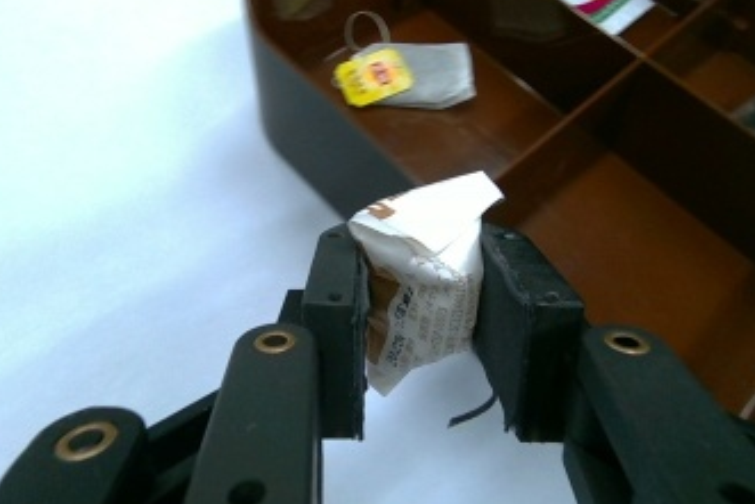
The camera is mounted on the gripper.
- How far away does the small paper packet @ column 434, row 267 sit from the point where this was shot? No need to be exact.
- 8cm
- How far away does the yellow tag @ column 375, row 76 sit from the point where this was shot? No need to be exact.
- 24cm
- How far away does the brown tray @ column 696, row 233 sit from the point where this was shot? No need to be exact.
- 22cm
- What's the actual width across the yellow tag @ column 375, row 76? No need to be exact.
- 3cm
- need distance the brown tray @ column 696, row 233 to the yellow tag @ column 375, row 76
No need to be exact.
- 16cm
